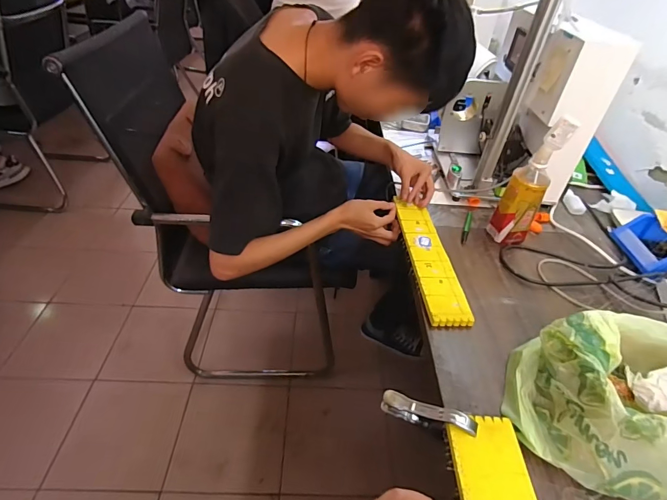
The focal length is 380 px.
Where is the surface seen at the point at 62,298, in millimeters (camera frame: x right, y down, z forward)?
(-1045, 186, 1477)

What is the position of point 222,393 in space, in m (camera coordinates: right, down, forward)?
(-0.348, 0.451, 1.205)

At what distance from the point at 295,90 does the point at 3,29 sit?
1413mm

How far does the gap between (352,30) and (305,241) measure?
39.3cm

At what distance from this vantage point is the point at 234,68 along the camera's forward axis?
0.66m

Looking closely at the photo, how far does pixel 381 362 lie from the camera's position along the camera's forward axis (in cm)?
133.1

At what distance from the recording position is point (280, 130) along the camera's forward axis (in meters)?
0.69

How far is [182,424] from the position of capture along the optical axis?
1121 mm

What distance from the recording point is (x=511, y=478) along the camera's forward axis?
0.43m

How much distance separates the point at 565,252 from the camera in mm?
767

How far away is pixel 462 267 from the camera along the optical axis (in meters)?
0.70

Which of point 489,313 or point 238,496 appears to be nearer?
point 489,313

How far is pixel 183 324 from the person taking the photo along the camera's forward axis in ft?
4.55

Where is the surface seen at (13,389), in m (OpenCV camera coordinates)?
(-0.974, 0.424, 1.166)

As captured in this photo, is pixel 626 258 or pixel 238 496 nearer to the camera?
pixel 626 258

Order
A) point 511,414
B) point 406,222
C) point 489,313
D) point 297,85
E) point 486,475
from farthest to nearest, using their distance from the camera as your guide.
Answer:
point 406,222 > point 297,85 > point 489,313 > point 511,414 > point 486,475

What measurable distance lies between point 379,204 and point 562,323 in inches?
16.73

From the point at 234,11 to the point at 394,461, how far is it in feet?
5.13

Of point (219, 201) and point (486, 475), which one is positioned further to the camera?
point (219, 201)

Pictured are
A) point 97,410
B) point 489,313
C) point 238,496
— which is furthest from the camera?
point 97,410

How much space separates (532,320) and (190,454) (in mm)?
960

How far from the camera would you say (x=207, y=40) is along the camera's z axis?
1386mm

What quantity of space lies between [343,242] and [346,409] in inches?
20.76
